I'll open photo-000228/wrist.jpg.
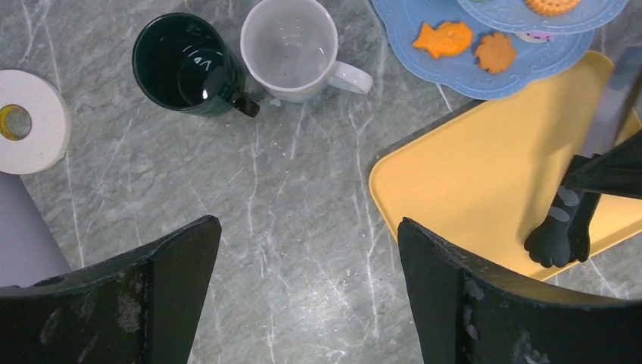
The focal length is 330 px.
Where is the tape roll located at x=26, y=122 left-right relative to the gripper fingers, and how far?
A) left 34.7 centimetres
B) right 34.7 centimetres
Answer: A)
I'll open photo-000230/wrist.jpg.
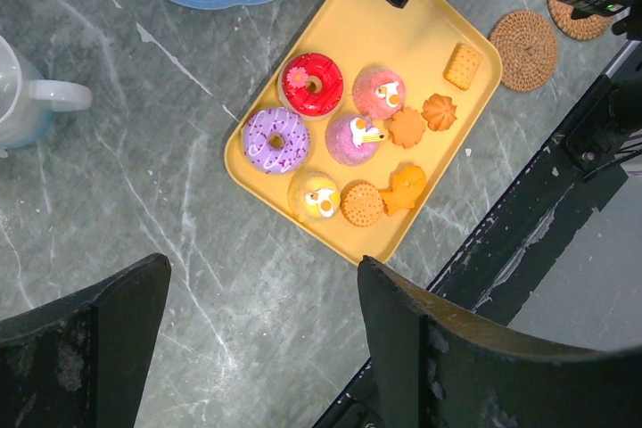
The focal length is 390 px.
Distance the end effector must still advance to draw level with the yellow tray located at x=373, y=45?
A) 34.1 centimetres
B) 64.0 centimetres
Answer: A)
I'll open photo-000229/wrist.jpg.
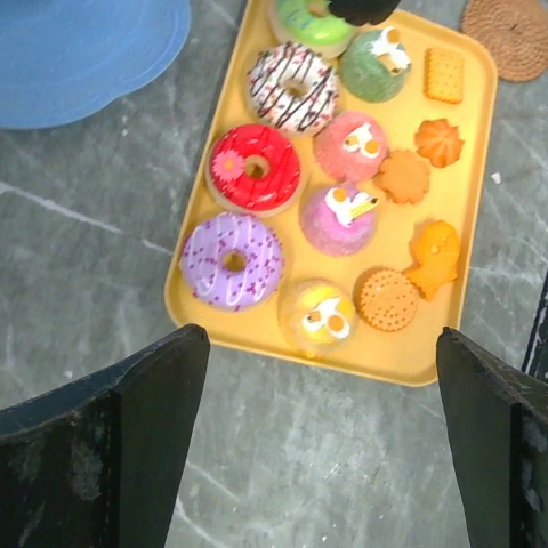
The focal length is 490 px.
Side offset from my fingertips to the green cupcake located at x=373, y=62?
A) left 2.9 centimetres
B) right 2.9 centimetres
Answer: B)
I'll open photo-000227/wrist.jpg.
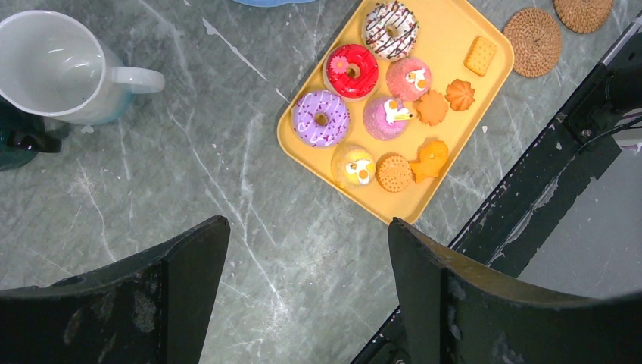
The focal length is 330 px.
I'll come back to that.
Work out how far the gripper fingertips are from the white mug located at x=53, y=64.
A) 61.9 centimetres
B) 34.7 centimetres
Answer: B)
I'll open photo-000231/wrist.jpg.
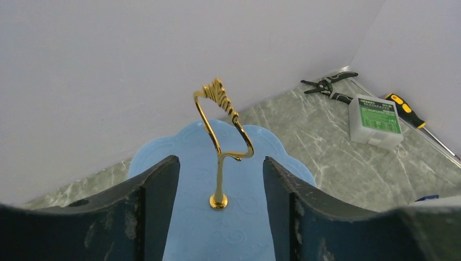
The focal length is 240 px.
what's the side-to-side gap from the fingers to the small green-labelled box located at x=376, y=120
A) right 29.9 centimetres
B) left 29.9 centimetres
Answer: A)
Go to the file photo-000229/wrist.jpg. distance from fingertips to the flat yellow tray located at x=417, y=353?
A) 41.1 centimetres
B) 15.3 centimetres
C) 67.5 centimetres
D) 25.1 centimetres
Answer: D)
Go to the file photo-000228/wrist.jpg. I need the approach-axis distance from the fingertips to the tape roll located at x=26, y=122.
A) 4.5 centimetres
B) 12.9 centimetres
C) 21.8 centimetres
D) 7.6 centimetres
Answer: C)
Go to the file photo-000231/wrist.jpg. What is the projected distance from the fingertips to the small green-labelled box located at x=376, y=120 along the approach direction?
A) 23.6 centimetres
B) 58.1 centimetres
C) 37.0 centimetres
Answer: A)
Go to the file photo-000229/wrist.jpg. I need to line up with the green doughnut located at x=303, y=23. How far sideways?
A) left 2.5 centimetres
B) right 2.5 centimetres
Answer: A)
